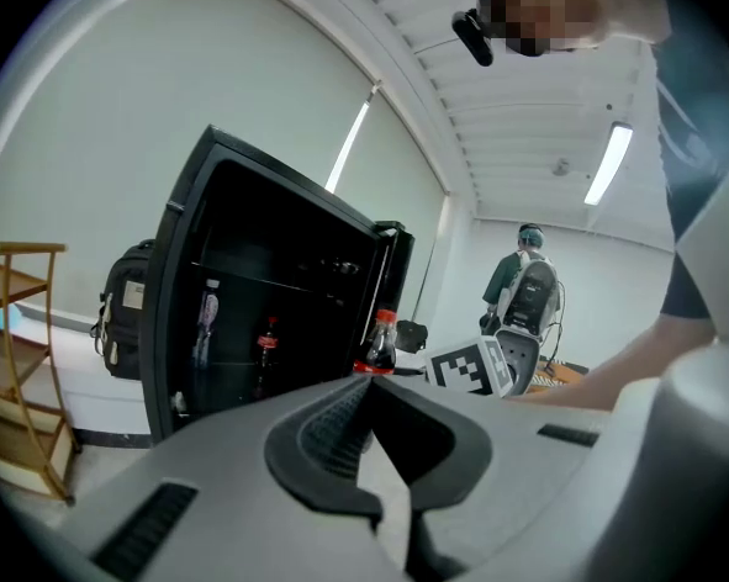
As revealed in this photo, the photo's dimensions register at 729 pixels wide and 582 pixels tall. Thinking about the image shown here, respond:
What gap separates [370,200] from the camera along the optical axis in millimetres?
1352

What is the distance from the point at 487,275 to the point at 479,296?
1.286 feet

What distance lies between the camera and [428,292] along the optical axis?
2.402 m

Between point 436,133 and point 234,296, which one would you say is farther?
point 436,133

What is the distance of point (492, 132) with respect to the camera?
4.552 feet

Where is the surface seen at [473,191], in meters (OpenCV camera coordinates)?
(1.742, -1.604, 2.506)

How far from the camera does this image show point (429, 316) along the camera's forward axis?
236.2 cm

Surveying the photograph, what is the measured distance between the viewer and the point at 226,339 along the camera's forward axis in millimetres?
461

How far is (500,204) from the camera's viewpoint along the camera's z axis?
257.0 cm

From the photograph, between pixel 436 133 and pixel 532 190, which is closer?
pixel 436 133

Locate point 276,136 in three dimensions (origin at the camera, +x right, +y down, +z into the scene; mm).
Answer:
(-462, -800, 745)

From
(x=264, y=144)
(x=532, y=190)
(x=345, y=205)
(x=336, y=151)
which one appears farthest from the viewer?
(x=532, y=190)

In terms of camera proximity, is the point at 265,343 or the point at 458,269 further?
the point at 458,269

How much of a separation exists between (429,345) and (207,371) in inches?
99.83

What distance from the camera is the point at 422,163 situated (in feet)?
5.906

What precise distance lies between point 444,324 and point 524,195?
243.8cm

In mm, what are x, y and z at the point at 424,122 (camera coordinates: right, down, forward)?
(588, -1679, 1404)

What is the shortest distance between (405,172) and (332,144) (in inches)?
35.23

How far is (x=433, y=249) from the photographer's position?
2.431 meters

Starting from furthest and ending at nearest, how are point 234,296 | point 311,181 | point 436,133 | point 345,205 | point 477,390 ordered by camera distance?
point 436,133 → point 234,296 → point 345,205 → point 311,181 → point 477,390

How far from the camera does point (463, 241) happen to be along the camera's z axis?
107.21 inches

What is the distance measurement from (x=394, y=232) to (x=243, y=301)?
1.476 feet

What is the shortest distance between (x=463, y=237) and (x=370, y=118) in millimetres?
2237
